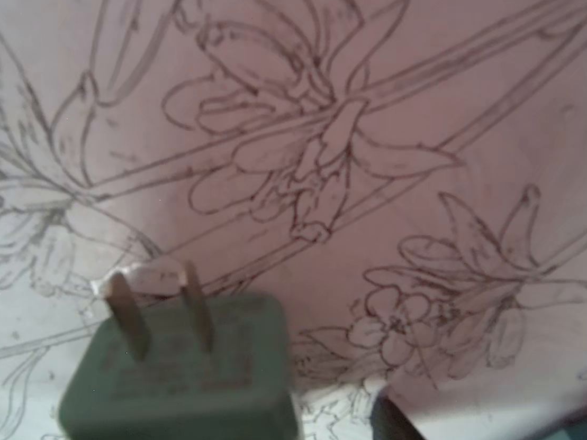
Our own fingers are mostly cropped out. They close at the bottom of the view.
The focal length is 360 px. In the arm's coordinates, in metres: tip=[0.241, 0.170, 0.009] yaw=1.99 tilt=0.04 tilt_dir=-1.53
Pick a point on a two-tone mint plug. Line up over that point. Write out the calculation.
Two-tone mint plug: pixel (178, 408)
Going straight down, the gripper lands at: (256, 414)
Gap right in the image ≈ -0.012 m
Gap up in the image ≈ 0.037 m
Image right, in the arm's axes = (cos(yaw), sin(yaw)) = (cos(1.99), sin(1.99)) = (-0.407, 0.913)
Image up, in the arm's axes = (-sin(yaw), cos(yaw)) = (-0.913, -0.407)
Move = gap right * image right + gap up * image up = -0.012 * (-0.407, 0.913) + 0.037 * (-0.913, -0.407) = (-0.029, -0.026) m
New position = tip + move = (0.241, 0.170) + (-0.029, -0.026) = (0.212, 0.144) m
Distance to move = sqrt((-0.029)^2 + (-0.026)^2) = 0.039 m
Already lined up (within 0.02 m)? 0.039 >= 0.02, so no
